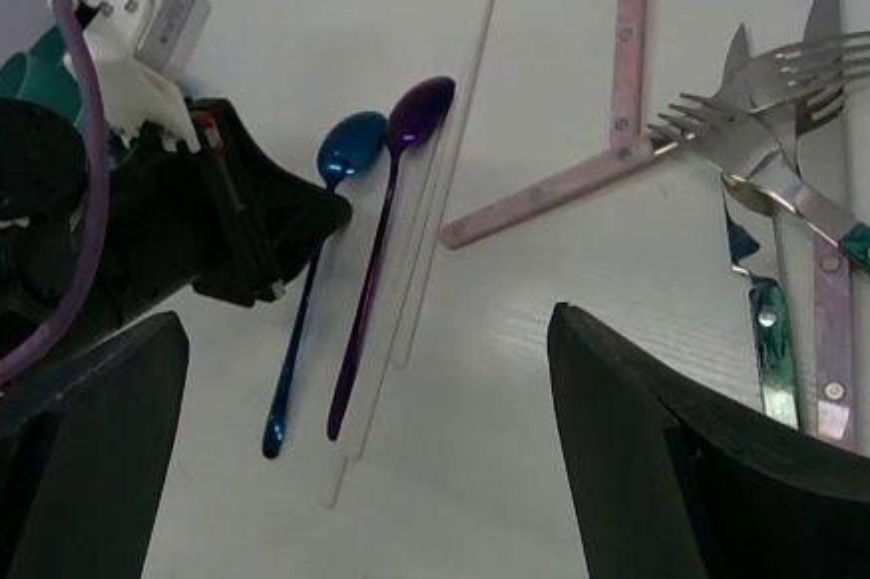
How far left or right of the fingertips is the forks at (789, 78) (inches)? Answer in JSON. Use signs: + is right.
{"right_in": 6.3}
The forks at (789, 78) — depth (inches)? Answer in JSON.
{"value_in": 12.1}
